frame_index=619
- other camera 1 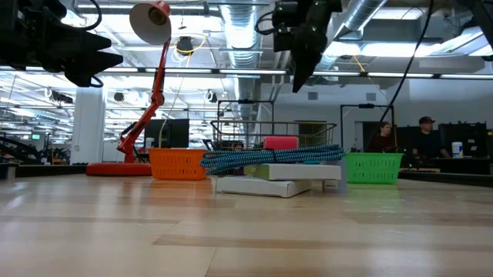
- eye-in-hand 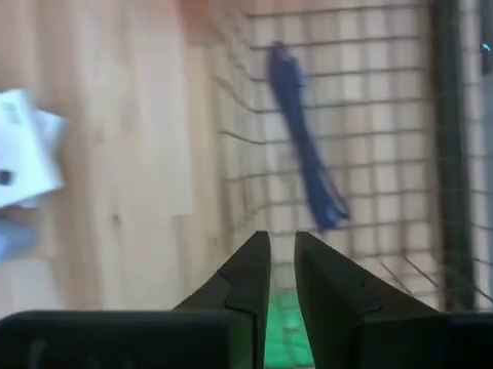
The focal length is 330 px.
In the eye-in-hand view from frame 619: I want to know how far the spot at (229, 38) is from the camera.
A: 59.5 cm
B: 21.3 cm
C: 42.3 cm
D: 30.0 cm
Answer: D
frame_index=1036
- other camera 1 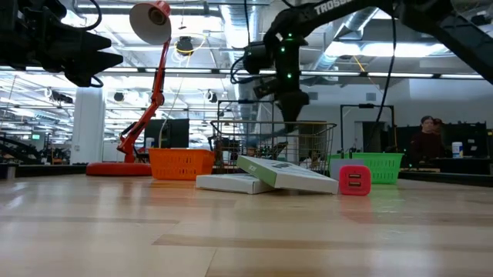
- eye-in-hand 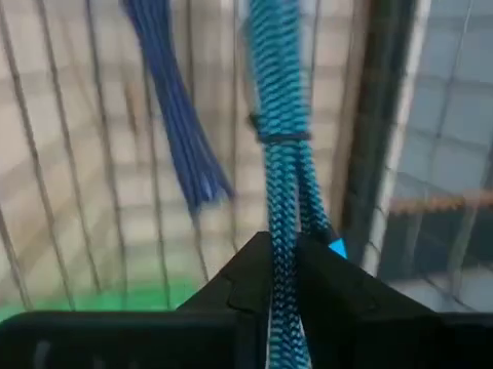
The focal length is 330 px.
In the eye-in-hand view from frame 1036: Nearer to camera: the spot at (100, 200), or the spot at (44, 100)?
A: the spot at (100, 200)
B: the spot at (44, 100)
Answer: B
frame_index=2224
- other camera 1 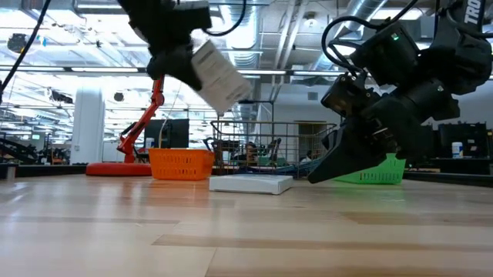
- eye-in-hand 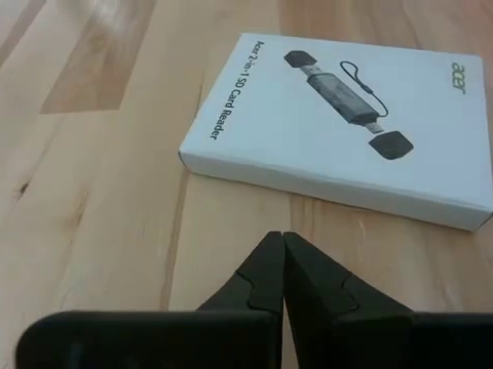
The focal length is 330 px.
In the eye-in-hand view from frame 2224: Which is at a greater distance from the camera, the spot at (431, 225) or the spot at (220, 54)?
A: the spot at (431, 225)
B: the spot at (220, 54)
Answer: B
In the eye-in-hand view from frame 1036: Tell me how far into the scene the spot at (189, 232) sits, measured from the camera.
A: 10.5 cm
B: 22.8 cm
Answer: B
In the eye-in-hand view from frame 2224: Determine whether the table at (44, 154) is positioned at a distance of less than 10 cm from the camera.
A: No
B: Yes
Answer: A
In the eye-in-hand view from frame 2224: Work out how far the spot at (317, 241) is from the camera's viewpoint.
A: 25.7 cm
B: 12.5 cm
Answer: B
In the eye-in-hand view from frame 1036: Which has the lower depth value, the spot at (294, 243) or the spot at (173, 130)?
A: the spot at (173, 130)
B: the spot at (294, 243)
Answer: B
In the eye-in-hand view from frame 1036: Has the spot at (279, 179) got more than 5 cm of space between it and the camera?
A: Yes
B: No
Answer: A
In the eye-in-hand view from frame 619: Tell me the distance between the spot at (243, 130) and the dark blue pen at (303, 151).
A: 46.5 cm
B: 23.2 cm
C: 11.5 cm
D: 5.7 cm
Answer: D
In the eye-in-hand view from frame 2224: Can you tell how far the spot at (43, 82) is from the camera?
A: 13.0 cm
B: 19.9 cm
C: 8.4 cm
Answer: B
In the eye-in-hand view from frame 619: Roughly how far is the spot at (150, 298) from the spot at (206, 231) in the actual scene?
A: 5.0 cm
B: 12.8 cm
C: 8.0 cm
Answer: C
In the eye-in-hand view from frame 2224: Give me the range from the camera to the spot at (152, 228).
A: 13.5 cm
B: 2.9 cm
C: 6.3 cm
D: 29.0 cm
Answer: A
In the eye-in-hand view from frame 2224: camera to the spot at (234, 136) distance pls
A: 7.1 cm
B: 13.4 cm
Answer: B
